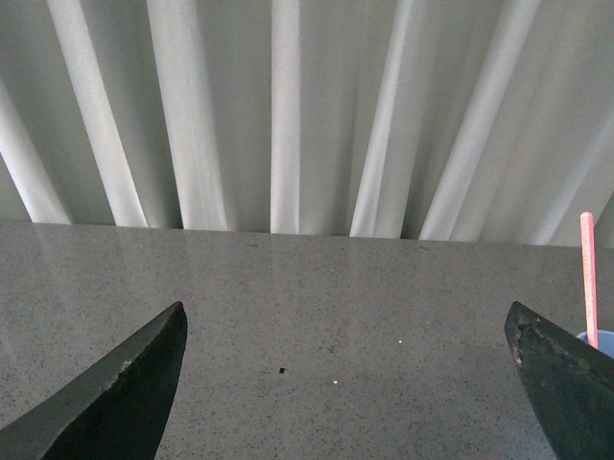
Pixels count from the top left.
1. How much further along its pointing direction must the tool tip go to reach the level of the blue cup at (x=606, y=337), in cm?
17.0
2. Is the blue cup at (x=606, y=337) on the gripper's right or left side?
right
